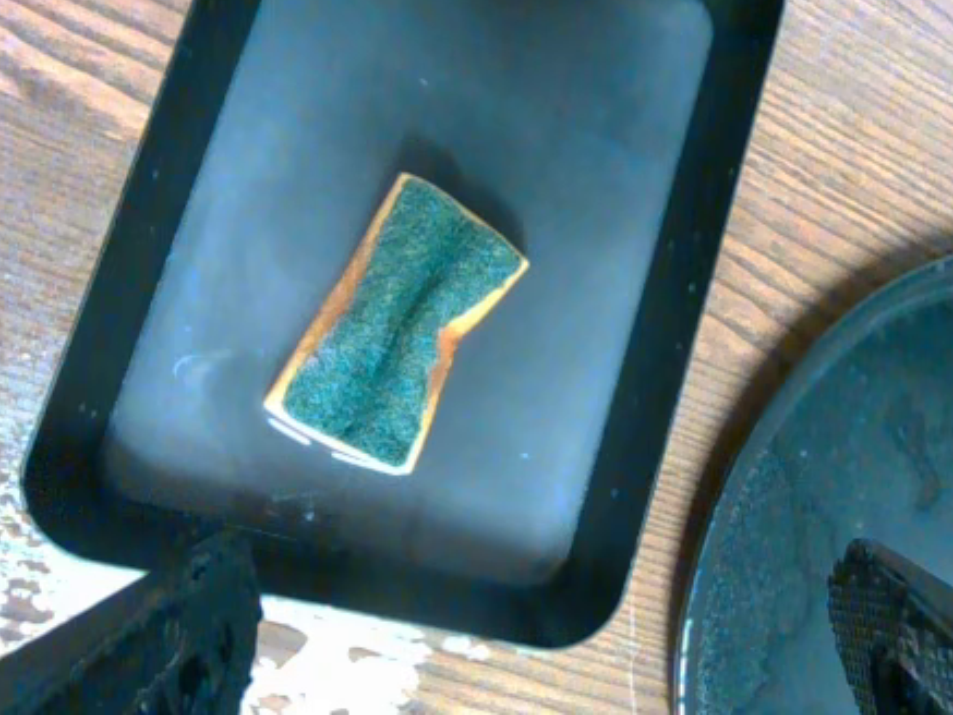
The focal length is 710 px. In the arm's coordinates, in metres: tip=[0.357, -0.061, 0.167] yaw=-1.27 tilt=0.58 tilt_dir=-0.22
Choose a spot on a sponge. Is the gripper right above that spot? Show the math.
Sponge: at (437, 267)
Where the gripper would land: (407, 441)
Gap right in the image ~ 0.009 m
Gap up in the image ~ 0.058 m
Image right, in the arm's axes = (cos(yaw), sin(yaw)) = (cos(-1.27), sin(-1.27)) = (0.296, -0.955)
Image up, in the arm's axes = (-sin(yaw), cos(yaw)) = (0.955, 0.296)
Move = gap right * image right + gap up * image up = 0.009 * (0.296, -0.955) + 0.058 * (0.955, 0.296) = (0.058, 0.009) m
Goal = tip + move = (0.357, -0.061) + (0.058, 0.009) = (0.415, -0.052) m
Length of the move = sqrt(0.058**2 + 0.009**2) = 0.059 m
Lined up (within 0.02 m)? 0.059 >= 0.02, so no
